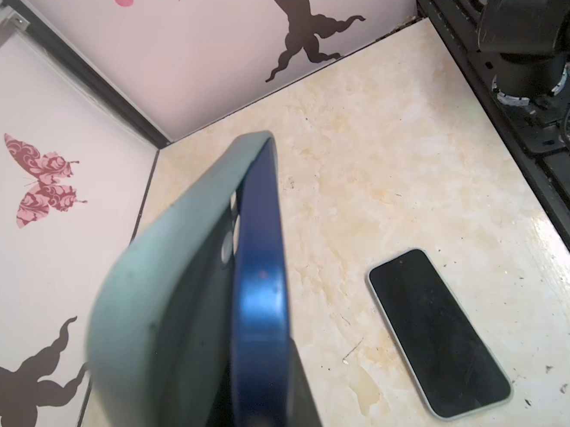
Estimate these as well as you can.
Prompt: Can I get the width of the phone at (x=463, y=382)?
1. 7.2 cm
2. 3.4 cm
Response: 1

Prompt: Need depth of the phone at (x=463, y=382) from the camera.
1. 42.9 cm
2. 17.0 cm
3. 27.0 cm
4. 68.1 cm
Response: 3

